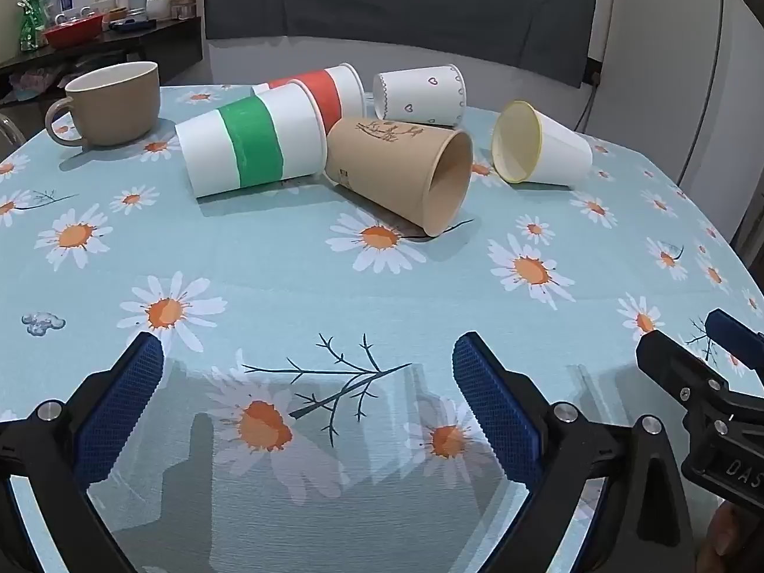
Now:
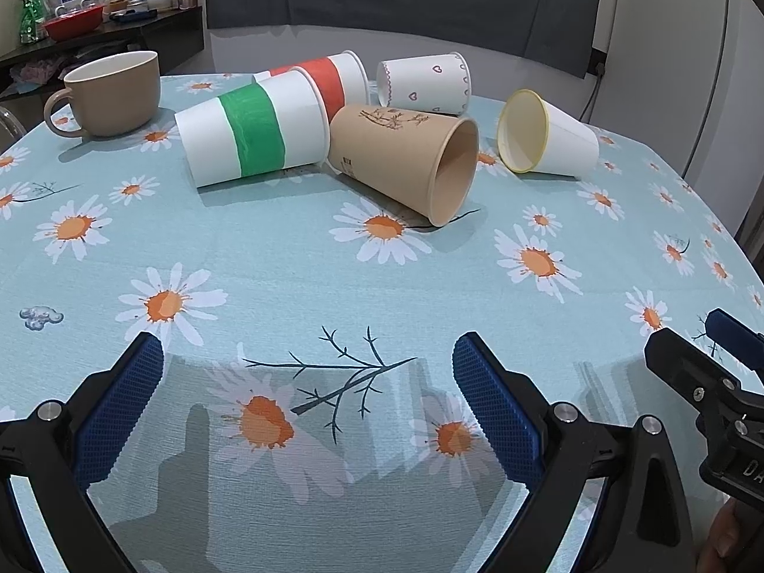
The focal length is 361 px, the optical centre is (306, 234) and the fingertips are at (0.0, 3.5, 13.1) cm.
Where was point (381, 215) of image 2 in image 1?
[377, 226]
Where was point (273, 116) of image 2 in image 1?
[271, 129]
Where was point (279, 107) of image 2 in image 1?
[278, 120]
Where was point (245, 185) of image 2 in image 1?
[243, 196]
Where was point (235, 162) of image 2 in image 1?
[234, 173]
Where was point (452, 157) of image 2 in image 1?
[446, 168]
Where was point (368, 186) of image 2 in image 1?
[364, 197]
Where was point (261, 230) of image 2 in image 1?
[259, 240]
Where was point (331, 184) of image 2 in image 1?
[328, 195]
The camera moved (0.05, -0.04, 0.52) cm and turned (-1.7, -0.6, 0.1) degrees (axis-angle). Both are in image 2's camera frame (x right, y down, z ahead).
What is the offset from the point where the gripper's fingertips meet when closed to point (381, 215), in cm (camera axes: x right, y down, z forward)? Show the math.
Same point in image 1: (377, 226)
Lens distortion: small
With the camera's turn undone = (377, 226) rotated by (1.7, 0.6, -0.1) degrees = (381, 215)
Shift in x = 381 - 381 = 0 px, too small to triangulate
Depth by eye ≈ 22.8 cm
Right of the camera = (x - centre x) · depth / focal length = (381 - 306) · 22.8 / 361 = 4.7 cm
Down from the camera = (y - centre y) · depth / focal length = (215 - 234) · 22.8 / 361 = -1.2 cm
From the fingertips = (right, down, depth) - fingertips = (4.7, -1.2, 22.8) - (0.0, 3.5, 13.1) = (4.7, -4.7, 9.7) cm
Between the fingers? no
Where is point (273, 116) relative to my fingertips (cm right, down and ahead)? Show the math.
Same point in image 1: (271, 129)
Lens distortion: small
With the camera's turn undone = (271, 129) rotated by (1.7, 0.6, -0.1) degrees = (274, 117)
Shift in x = 274 - 273 = 1 px, too small to triangulate
Depth by eye ≈ 21.6 cm
Right of the camera ≈ -2.1 cm
Down from the camera ≈ -7.3 cm
From the fingertips = (right, down, depth) - fingertips = (-2.1, -7.3, 21.6) - (0.0, 3.5, 13.1) = (-2.1, -10.8, 8.5) cm
Between the fingers? no
